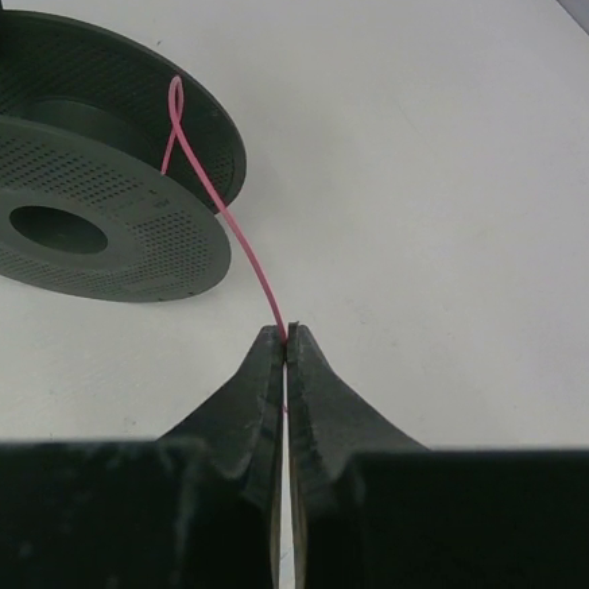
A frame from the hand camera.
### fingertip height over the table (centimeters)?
The tips are 26.4 cm up.

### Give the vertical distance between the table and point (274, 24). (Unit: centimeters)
Its height is 0.0 cm.

